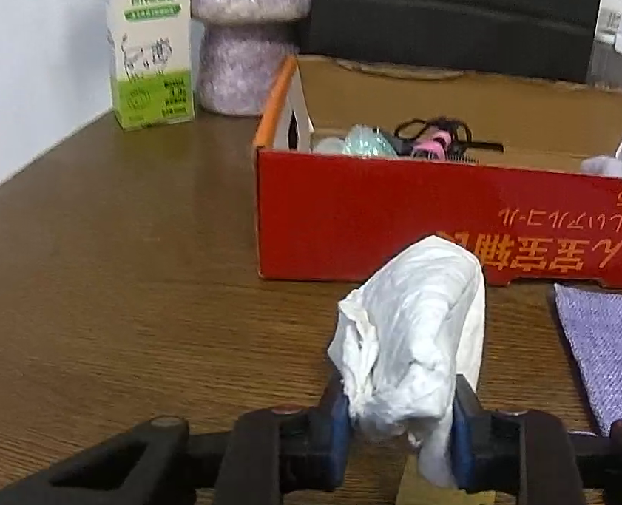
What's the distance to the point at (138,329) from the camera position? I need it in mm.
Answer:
Approximately 250 mm.
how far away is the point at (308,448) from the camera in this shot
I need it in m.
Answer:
That's 0.098 m.
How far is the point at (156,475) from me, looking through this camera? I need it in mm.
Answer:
79 mm, roughly.
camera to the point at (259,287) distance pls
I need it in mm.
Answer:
I'd estimate 280 mm.
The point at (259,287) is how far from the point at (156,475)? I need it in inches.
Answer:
Just about 8.0 in.
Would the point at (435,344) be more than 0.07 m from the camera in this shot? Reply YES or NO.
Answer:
YES
